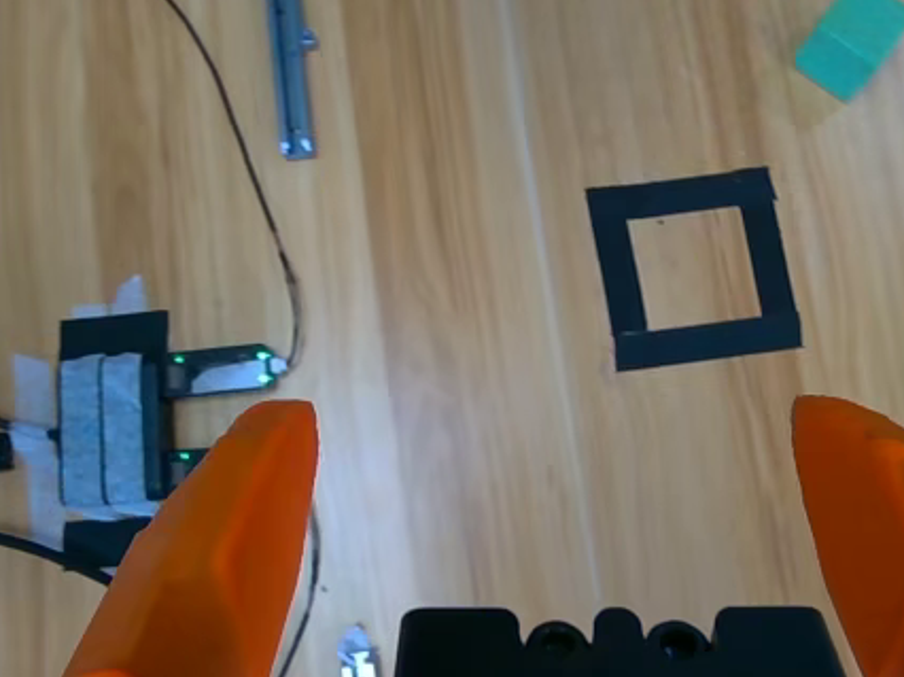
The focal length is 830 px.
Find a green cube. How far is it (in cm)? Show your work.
Position in the image: (866, 22)
Edges: (825, 17), (883, 59)
Apparent size = sqrt((883 - 825)^2 + (59 - 17)^2) = 72 px
True size ≈ 3.7 cm
Distance = focal length * true size / apparent size = 830 * 3.7 / 72 = 42.7 cm
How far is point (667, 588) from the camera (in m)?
0.427
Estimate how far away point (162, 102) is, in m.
0.449
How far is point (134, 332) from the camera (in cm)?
42.8
